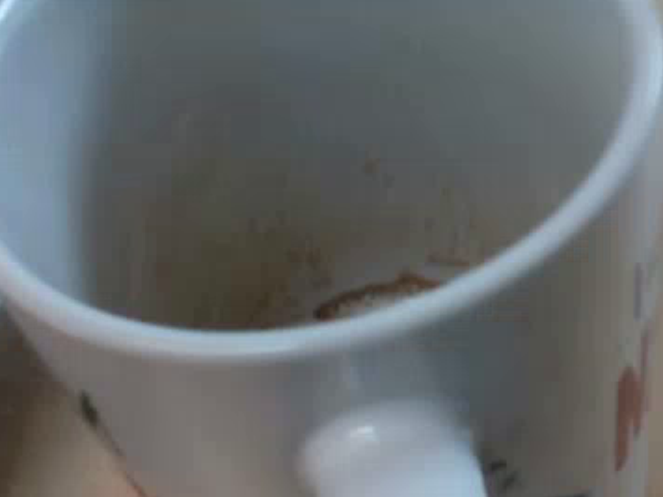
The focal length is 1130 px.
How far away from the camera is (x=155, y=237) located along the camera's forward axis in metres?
0.176

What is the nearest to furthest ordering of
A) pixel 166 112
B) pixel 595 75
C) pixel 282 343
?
pixel 282 343
pixel 595 75
pixel 166 112

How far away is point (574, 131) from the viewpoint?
159mm

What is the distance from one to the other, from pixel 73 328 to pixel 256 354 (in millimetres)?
19

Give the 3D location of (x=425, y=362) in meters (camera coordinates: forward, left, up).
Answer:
(0.112, -0.009, -0.011)

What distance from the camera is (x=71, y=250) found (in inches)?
6.09

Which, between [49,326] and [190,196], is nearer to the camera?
[49,326]

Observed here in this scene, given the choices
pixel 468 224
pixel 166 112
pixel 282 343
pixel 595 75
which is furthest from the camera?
pixel 468 224

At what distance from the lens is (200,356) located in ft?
0.361

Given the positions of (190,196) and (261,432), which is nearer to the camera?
(261,432)

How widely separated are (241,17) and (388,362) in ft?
0.248

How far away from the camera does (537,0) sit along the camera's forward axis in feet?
0.508

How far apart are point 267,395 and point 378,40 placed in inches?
3.05

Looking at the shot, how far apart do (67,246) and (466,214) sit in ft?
0.228

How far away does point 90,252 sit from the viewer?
6.29 inches

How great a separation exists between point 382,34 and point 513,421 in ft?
0.237

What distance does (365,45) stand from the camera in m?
0.175

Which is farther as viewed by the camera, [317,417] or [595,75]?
[595,75]

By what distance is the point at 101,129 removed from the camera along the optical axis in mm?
161

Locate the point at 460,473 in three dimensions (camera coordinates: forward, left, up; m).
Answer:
(0.109, -0.013, -0.022)

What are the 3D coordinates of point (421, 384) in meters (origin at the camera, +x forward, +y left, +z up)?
(0.114, -0.009, -0.014)

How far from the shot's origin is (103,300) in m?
0.163

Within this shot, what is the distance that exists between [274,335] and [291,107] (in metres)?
0.077
